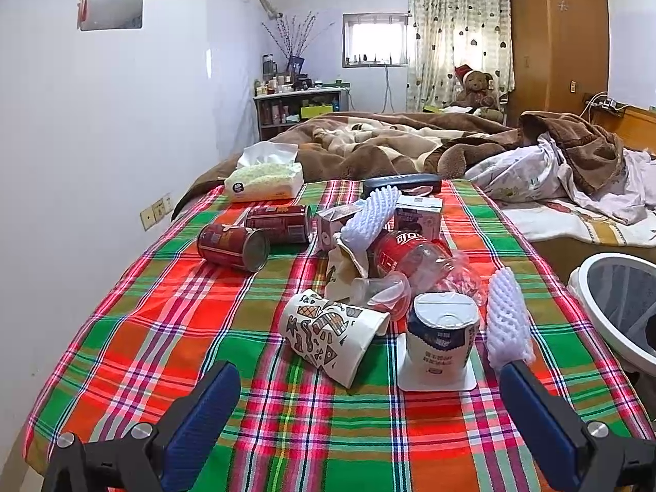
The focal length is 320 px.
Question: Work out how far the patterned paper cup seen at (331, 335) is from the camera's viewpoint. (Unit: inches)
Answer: It's 9 inches away.

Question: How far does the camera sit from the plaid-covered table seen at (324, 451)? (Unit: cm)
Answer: That's 18 centimetres.

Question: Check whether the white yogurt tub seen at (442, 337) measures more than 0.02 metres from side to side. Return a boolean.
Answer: True

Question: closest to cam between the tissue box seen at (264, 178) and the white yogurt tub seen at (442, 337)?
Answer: The nearer one is the white yogurt tub.

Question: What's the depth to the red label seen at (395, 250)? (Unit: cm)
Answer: Roughly 30 centimetres.

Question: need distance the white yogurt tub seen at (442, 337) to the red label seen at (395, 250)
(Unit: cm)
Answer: approx 12 centimetres

